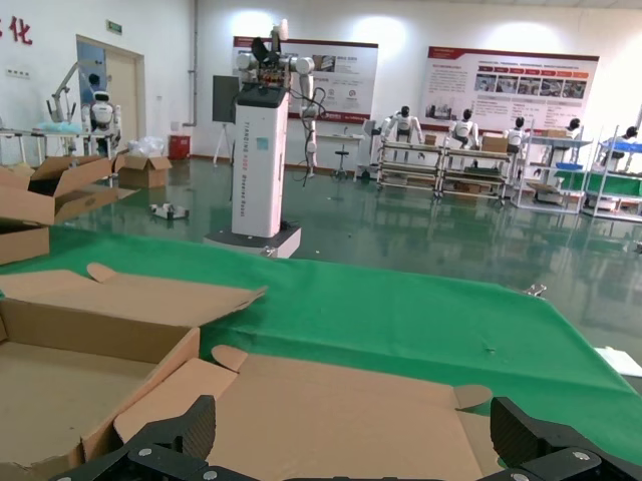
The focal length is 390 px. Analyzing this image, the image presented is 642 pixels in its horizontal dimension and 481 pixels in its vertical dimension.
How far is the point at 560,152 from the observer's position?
5.510 meters

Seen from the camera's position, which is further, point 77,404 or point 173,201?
point 173,201

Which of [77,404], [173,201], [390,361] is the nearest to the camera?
[77,404]

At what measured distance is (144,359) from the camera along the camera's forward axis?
1.455 ft

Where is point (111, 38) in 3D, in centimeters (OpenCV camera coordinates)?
(-313.9, -304.0, 577.2)

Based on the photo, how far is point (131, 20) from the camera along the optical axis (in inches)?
234.87

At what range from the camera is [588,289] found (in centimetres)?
308.8

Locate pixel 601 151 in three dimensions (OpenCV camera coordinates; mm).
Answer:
(3630, -1191, 5071)

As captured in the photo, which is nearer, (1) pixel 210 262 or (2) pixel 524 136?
(1) pixel 210 262

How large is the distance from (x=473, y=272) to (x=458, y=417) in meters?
3.056

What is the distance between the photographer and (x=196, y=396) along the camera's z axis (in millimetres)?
353

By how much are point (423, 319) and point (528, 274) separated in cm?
313.3

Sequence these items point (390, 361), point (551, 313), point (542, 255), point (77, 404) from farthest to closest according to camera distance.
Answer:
1. point (542, 255)
2. point (551, 313)
3. point (390, 361)
4. point (77, 404)

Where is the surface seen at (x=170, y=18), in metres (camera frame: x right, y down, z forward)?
(-2.550, -3.742, 6.476)

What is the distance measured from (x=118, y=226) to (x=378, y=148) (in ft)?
14.017

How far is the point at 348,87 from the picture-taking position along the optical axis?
6.456 metres

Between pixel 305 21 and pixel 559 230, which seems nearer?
pixel 559 230

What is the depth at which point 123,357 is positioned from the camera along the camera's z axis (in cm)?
44.7

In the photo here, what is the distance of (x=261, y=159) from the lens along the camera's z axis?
8.310 ft

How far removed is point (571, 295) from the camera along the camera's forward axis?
2.952 metres

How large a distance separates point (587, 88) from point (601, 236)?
8.413ft

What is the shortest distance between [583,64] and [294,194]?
15.280 feet

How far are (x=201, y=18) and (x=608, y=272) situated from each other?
697.8 cm
